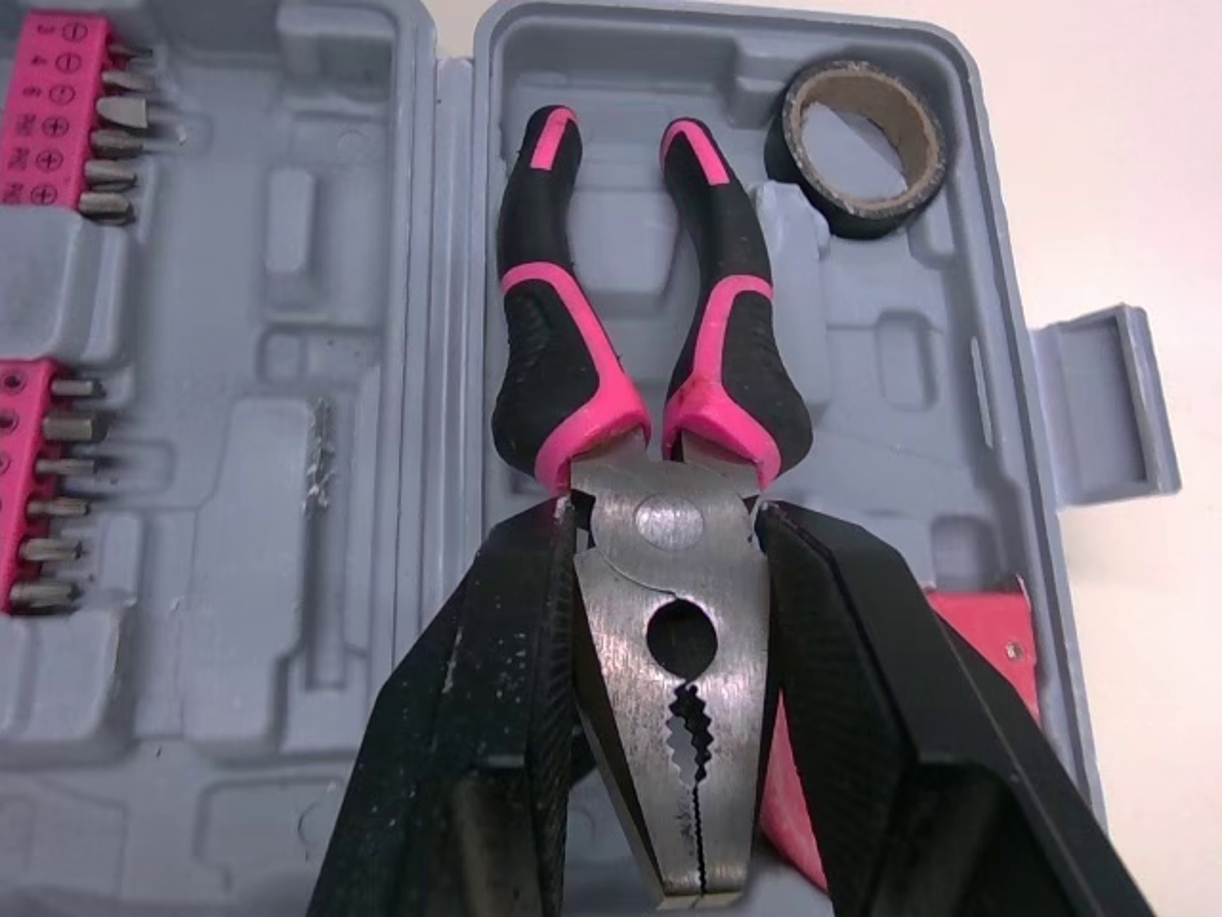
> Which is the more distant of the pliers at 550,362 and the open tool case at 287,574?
The open tool case.
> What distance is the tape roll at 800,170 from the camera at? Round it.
17 cm.
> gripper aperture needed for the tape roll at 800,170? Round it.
4 cm.
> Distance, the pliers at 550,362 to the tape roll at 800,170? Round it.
9 cm.
